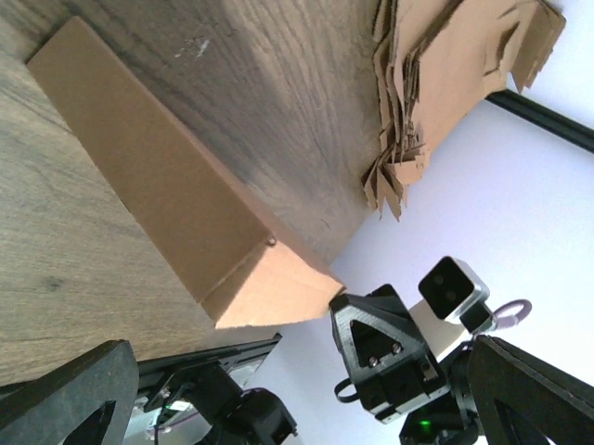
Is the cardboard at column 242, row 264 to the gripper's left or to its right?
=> left
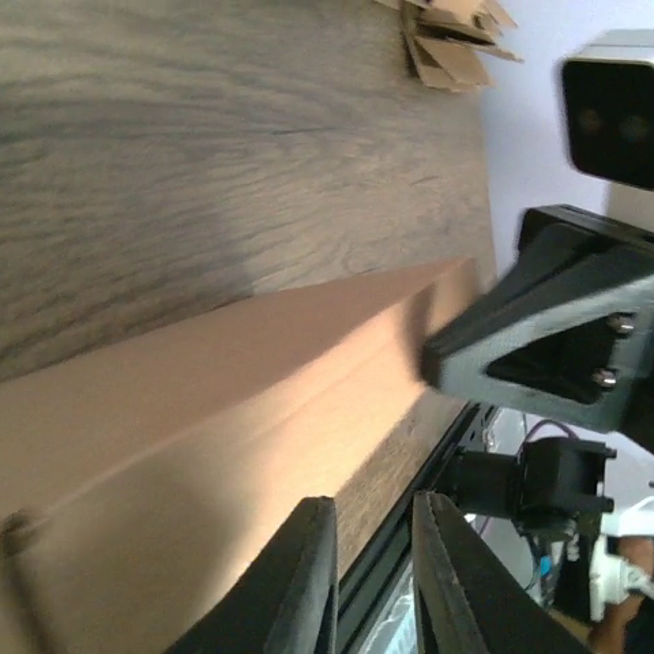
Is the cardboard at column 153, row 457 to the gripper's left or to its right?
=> left
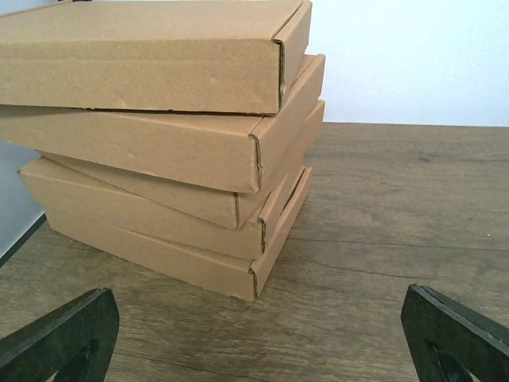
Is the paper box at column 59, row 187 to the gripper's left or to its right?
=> left
